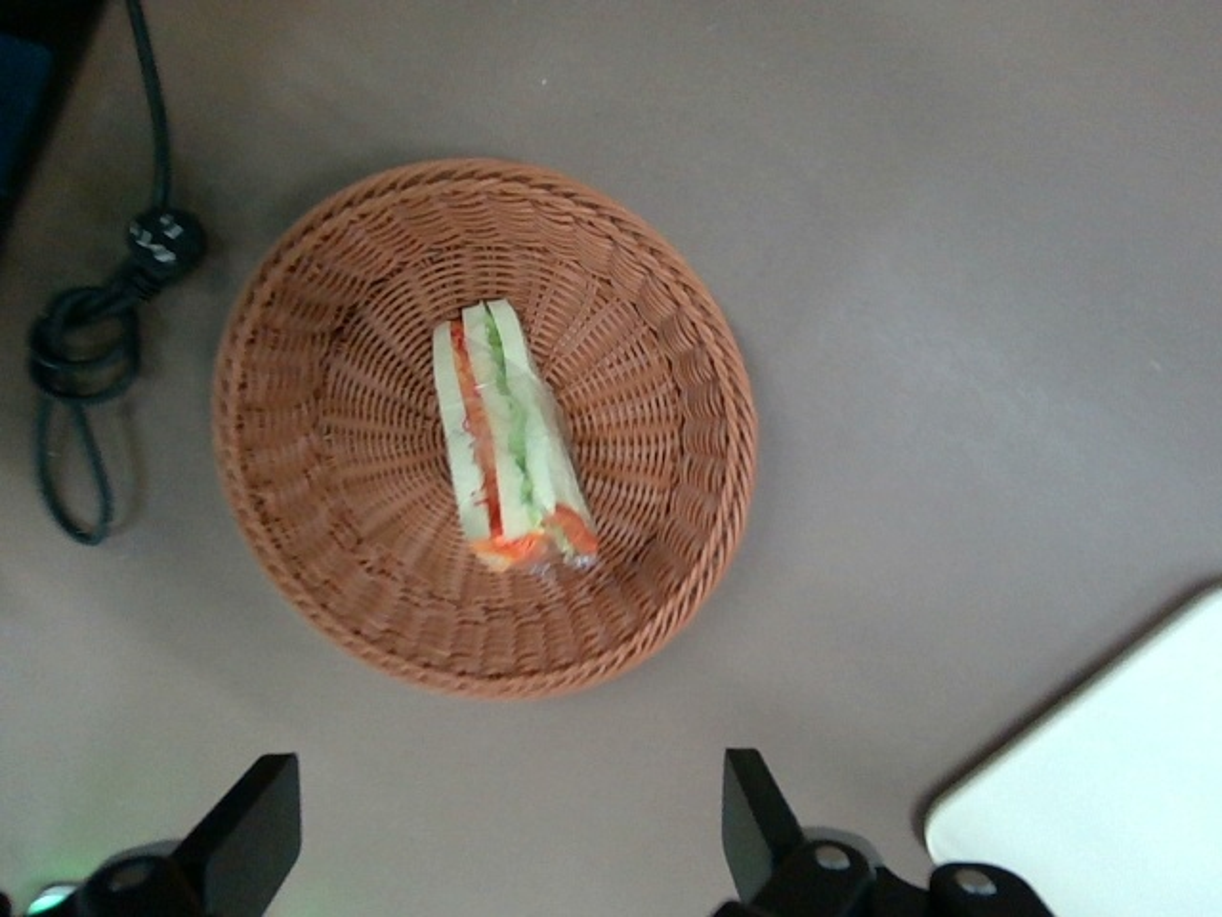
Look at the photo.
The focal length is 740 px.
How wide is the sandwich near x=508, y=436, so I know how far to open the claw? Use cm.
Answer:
6.0cm
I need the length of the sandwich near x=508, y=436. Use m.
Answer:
0.143m
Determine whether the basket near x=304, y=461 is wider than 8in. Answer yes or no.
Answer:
yes
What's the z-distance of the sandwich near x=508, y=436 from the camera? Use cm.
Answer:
38.4cm
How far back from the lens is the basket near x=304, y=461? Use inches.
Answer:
16.7in
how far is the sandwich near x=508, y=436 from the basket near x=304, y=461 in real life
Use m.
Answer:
0.130m
